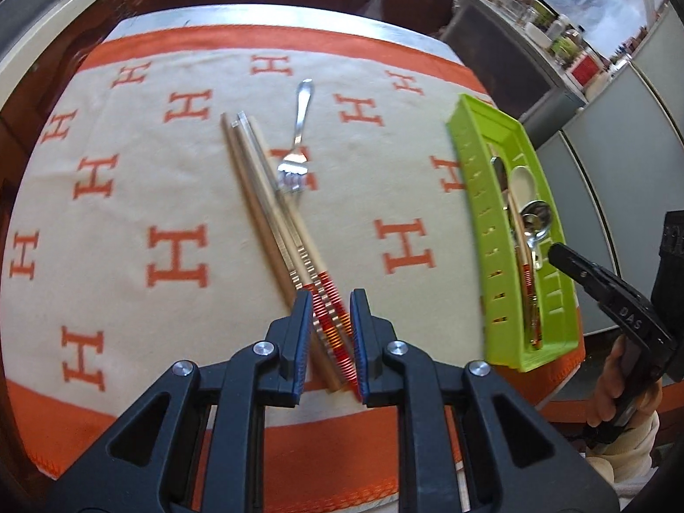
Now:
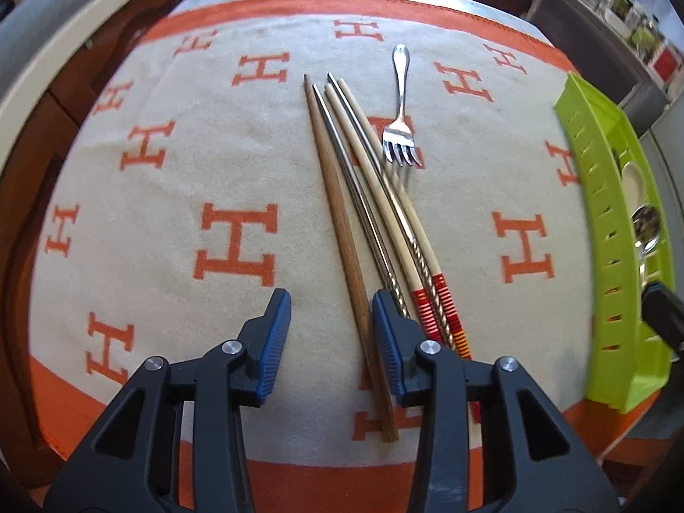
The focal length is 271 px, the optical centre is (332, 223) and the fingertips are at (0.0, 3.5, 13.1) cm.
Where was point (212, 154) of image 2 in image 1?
[152, 185]
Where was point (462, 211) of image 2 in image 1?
[347, 222]
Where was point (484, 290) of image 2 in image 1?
[368, 281]
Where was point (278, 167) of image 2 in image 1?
[205, 195]
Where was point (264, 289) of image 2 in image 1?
[201, 290]
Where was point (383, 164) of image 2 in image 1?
[278, 189]
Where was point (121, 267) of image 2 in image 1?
[84, 284]
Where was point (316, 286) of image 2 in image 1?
[240, 284]
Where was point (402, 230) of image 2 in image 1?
[293, 240]
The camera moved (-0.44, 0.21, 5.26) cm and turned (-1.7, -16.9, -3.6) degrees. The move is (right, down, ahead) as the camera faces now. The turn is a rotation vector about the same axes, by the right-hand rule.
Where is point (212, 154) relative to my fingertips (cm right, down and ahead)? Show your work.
Same point in image 1: (152, 185)
Lens distortion: too large to triangulate
Depth by eye ≈ 17.0 cm
Right of the camera ≈ -8.3 cm
Down from the camera ≈ -4.7 cm
Offset = (right, down, depth) − fingertips = (-8.3, -4.7, 17.0) − (0.0, 3.5, 13.1) = (-8.3, -8.2, 3.9) cm
Between the fingers? no
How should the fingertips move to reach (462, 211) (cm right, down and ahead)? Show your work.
Same point in image 1: (347, 222)
Lens distortion: too large to triangulate
Depth by eye ≈ 15.7 cm
Right of the camera ≈ 8.2 cm
Down from the camera ≈ -0.7 cm
Offset = (right, down, depth) − fingertips = (8.2, -0.7, 15.7) − (0.0, 3.5, 13.1) = (8.2, -4.2, 2.6) cm
Between the fingers? no
